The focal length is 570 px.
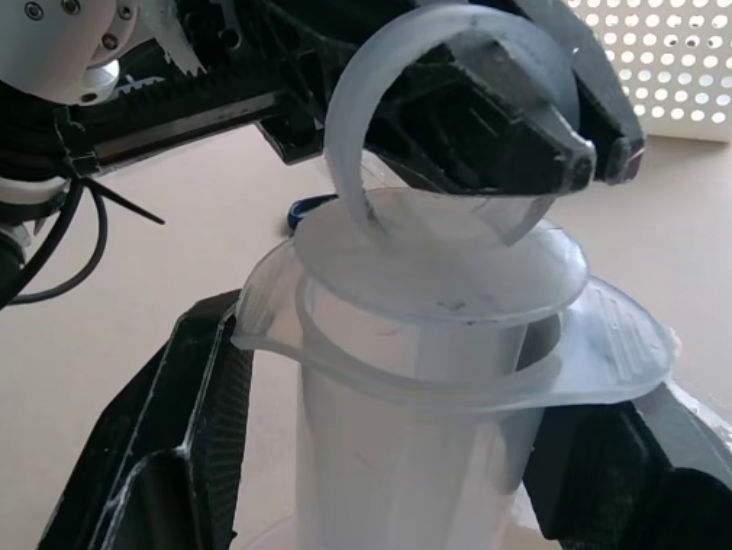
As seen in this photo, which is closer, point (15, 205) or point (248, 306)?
point (248, 306)

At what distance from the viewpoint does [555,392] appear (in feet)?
0.225

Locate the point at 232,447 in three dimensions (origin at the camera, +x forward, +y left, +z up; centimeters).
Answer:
(7.9, 1.9, -2.4)

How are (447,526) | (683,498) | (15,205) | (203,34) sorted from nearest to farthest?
(683,498), (447,526), (203,34), (15,205)

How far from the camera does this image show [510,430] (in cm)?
7.6

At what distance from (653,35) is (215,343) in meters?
0.462

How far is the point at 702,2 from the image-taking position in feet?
1.367

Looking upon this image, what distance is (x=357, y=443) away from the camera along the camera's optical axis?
0.079 meters

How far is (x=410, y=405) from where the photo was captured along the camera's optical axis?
0.069 m

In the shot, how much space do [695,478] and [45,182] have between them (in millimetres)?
237

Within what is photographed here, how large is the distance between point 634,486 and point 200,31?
0.391ft

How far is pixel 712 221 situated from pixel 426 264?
1.229ft

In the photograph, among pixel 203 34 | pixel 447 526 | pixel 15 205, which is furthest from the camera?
pixel 15 205

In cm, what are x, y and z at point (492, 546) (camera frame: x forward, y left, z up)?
(9.6, -2.1, -4.5)

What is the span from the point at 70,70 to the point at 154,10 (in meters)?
0.075

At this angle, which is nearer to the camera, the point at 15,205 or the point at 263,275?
the point at 263,275

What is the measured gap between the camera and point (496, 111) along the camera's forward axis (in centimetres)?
7.0

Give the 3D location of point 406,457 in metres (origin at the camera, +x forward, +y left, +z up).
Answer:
(0.078, -0.005, -0.025)

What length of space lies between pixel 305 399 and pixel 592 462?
3.8 centimetres

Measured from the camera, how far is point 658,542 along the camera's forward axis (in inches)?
2.58

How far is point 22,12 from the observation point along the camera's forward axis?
16.8 centimetres

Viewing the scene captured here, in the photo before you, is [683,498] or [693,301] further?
[693,301]

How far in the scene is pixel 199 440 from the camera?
0.207 ft
